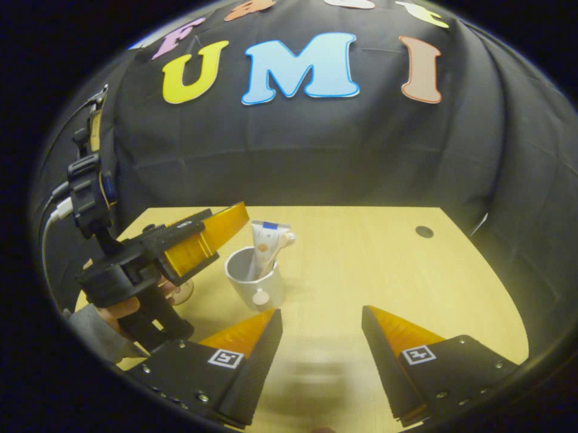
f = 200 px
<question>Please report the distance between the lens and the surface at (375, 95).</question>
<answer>39.9 centimeters</answer>
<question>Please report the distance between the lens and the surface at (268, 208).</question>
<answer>60.0 centimeters</answer>
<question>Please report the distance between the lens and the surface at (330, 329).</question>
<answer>24.9 centimeters</answer>
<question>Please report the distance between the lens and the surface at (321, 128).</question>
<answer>49.4 centimeters</answer>
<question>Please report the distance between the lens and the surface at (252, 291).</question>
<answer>25.4 centimeters</answer>
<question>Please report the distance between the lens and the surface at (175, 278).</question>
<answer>13.1 centimeters</answer>
